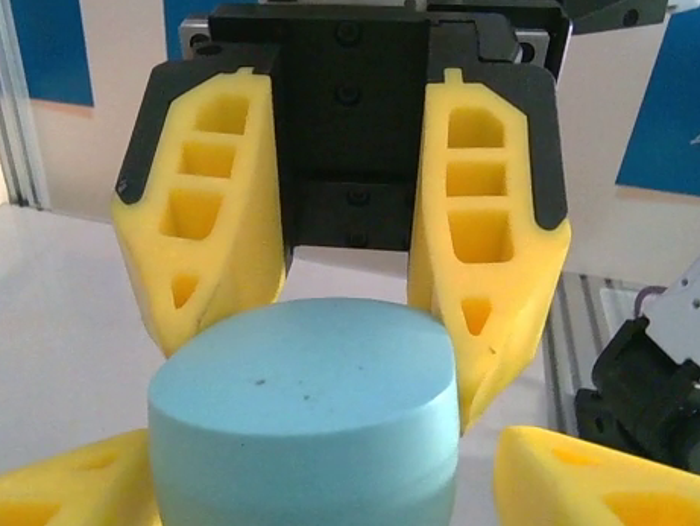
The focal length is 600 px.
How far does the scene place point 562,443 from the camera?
0.271 feet

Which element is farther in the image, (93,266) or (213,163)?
(93,266)

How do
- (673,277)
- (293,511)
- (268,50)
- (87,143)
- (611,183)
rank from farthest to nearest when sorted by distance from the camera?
(87,143), (673,277), (611,183), (268,50), (293,511)

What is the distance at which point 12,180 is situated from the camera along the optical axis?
81.8 cm

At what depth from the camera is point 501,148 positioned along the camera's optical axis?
0.371ft

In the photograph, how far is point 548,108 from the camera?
0.115 meters

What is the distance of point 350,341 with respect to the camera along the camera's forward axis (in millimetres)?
88

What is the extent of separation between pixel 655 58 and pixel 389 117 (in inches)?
22.52

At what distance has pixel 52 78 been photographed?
29.62 inches

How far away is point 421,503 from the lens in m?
0.074

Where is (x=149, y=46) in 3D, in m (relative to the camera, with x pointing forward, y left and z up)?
(0.704, 0.244, 0.263)

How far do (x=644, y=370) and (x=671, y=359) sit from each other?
0.019m

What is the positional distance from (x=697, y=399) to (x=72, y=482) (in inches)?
16.12

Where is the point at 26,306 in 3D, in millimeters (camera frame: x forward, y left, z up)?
(615, 341, -46)

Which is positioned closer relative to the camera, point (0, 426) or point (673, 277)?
point (0, 426)

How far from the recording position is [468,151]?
11.0 cm

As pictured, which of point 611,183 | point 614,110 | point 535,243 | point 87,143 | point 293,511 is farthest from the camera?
point 87,143

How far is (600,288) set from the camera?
729 millimetres

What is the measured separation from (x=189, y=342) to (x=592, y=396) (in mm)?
539

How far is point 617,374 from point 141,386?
0.393 m

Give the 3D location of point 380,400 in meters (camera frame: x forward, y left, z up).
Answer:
(0.073, -0.004, -0.016)

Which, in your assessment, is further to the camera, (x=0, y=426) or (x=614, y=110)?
(x=614, y=110)

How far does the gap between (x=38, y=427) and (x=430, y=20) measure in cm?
49.3
